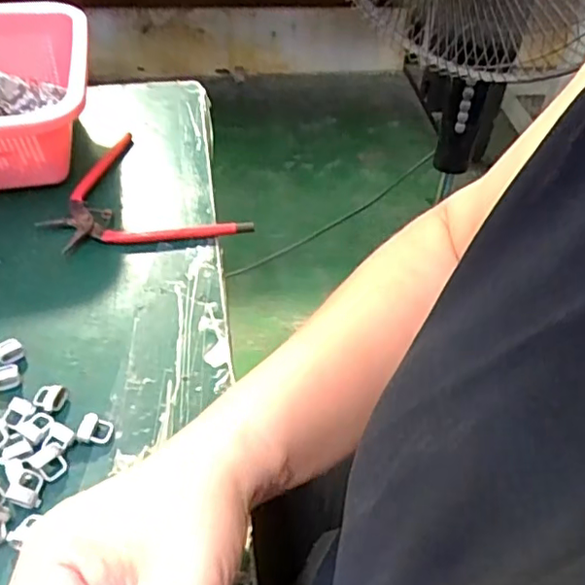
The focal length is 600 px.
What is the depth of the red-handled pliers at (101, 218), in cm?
43.8
